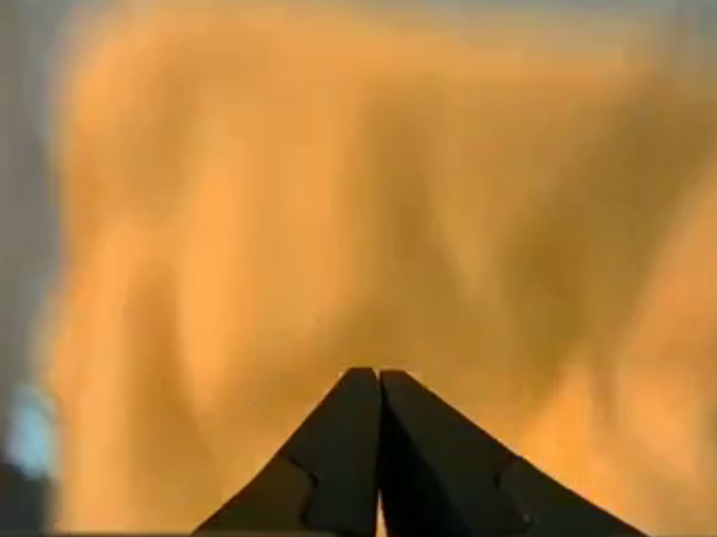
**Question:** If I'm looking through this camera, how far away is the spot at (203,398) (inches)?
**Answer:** 9.3 in

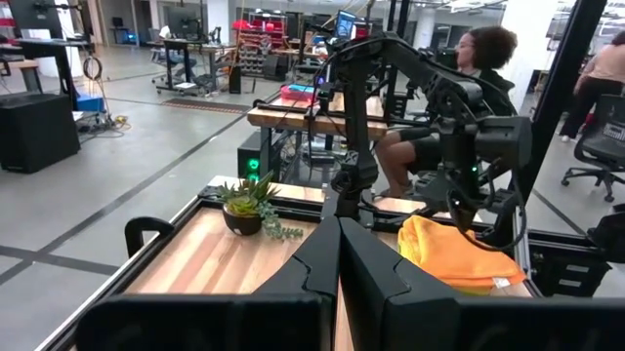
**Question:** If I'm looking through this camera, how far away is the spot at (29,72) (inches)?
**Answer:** 124.0 in

